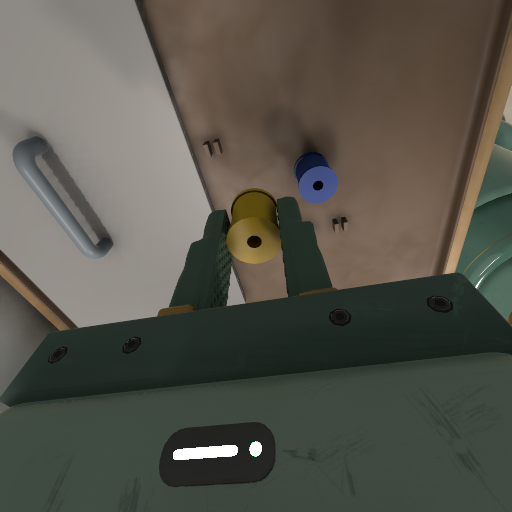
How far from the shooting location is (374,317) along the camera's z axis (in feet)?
0.19

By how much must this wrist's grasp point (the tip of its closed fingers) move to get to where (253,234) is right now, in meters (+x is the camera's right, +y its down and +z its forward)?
(-0.001, 0.010, -0.021)

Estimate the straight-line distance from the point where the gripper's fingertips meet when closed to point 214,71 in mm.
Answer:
110

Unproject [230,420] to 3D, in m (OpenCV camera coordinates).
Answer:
(-0.004, 0.029, 0.046)

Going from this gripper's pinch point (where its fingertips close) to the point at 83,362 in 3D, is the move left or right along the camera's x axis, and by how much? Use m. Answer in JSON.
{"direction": "left", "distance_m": 0.041}

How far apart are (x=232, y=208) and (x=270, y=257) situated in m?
0.04

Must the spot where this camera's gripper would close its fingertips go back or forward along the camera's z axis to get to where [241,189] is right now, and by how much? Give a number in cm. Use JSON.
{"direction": "forward", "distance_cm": 7.8}

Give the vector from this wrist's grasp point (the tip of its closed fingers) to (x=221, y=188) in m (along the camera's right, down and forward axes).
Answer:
(-0.029, -0.037, 0.077)

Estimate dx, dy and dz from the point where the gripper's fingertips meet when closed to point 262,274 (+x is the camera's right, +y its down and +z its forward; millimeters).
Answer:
(8, 41, 137)

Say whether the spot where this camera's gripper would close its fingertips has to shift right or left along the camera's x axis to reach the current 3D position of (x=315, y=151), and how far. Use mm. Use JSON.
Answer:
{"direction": "right", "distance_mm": 48}

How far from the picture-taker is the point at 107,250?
24.0 cm

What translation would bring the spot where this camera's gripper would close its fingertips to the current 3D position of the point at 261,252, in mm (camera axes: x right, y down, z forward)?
(4, 19, -14)

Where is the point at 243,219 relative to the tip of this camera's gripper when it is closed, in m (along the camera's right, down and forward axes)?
(-0.005, 0.004, -0.026)

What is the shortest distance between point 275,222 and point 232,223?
0.069 feet

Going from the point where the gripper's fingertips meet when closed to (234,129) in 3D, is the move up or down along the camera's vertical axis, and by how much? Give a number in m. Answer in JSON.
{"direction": "up", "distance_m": 0.074}

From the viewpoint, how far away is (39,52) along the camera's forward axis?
0.16 metres

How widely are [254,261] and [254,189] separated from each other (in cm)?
4.2

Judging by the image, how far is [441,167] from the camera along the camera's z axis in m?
0.22

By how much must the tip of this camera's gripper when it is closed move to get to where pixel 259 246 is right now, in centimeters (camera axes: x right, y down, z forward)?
(0.2, 1.6, -1.7)

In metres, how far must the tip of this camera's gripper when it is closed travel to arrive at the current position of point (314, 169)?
0.07
